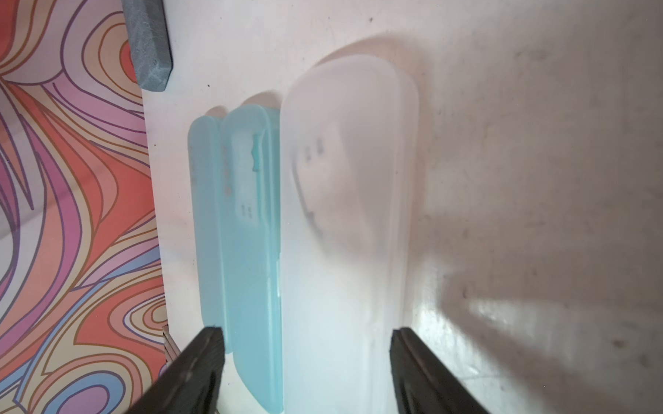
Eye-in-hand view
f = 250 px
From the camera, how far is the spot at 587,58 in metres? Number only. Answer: 0.074
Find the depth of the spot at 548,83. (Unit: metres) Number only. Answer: 0.080
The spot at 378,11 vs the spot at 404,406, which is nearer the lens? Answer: spot at 404,406
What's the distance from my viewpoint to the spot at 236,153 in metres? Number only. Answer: 0.184
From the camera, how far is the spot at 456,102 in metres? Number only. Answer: 0.096
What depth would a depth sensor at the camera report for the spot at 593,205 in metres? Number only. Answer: 0.078
